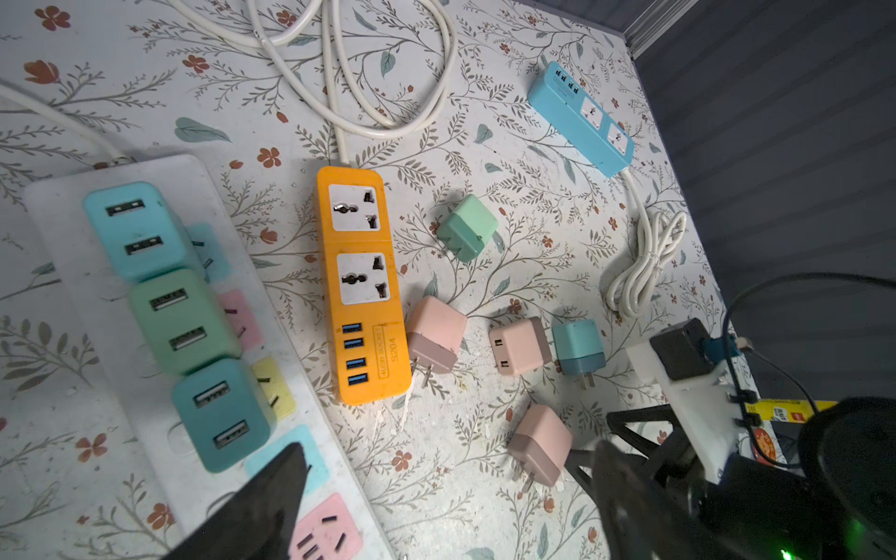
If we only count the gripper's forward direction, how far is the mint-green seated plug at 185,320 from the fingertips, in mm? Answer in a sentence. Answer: Only counting the approach direction, the mint-green seated plug at 185,320 is forward of the fingertip plane by 52 millimeters.
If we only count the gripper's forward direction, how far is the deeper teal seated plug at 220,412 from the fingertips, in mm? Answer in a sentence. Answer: Only counting the approach direction, the deeper teal seated plug at 220,412 is forward of the fingertip plane by 34 millimeters.
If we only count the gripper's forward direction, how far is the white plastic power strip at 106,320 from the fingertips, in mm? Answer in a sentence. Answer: Only counting the approach direction, the white plastic power strip at 106,320 is forward of the fingertip plane by 71 millimeters.
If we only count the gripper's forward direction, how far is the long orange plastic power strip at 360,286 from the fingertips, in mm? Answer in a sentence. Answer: Only counting the approach direction, the long orange plastic power strip at 360,286 is forward of the fingertip plane by 132 millimeters.
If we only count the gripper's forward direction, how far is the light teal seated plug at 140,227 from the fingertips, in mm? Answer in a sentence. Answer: Only counting the approach direction, the light teal seated plug at 140,227 is forward of the fingertip plane by 71 millimeters.
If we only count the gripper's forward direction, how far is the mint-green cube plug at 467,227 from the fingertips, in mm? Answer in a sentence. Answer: Only counting the approach direction, the mint-green cube plug at 467,227 is forward of the fingertip plane by 205 millimeters.
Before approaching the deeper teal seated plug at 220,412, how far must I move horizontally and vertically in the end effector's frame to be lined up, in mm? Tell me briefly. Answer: You'd move 97 millimeters left and 20 millimeters down.
